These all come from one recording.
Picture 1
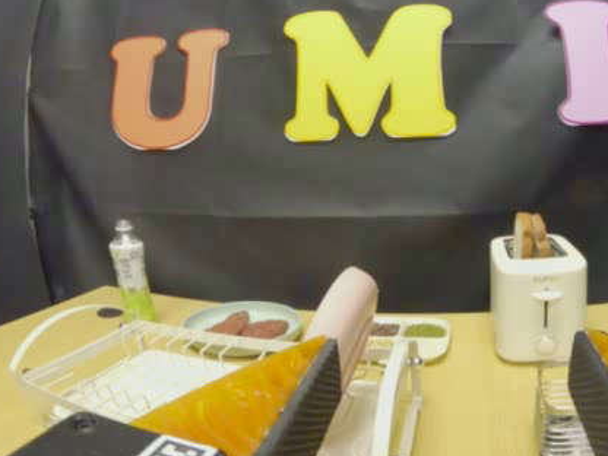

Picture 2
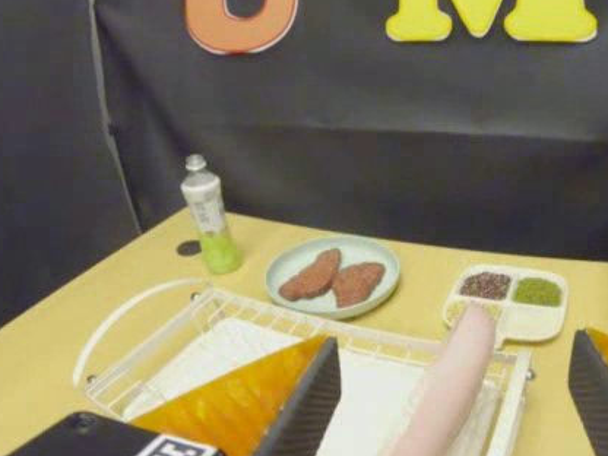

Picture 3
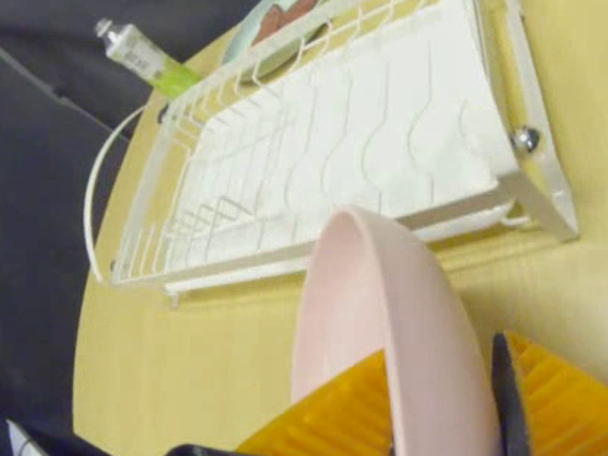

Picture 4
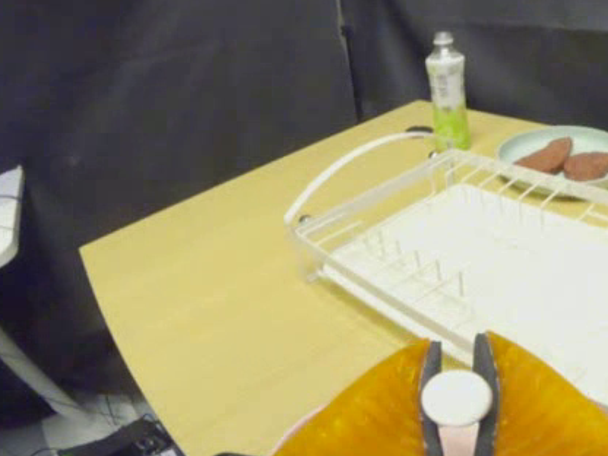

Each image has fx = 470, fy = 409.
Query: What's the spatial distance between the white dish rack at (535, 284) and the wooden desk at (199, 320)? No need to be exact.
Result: roughly 31 cm
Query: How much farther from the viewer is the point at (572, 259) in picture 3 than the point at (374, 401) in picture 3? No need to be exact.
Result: Around 8 cm, I think.
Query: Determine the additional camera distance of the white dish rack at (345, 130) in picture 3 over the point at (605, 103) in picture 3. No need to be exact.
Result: 15 cm behind.
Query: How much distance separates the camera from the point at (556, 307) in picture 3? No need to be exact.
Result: I'd say 19 cm.
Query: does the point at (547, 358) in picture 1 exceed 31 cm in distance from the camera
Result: Yes
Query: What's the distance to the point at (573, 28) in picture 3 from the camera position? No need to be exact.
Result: Looks like 26 cm.
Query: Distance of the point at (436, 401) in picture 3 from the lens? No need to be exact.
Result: Close to 9 cm.
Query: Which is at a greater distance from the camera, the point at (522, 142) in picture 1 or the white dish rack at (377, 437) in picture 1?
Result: The point at (522, 142) in picture 1, it's more distant.
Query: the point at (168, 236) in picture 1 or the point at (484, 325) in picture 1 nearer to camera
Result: The point at (484, 325) in picture 1, by the look of it.
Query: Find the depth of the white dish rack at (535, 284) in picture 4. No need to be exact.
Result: I'd estimate 37 cm.
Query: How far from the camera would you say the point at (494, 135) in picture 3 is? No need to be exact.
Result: 14 cm or so.
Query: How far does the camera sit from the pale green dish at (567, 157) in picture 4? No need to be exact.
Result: It's roughly 58 cm from the lens.
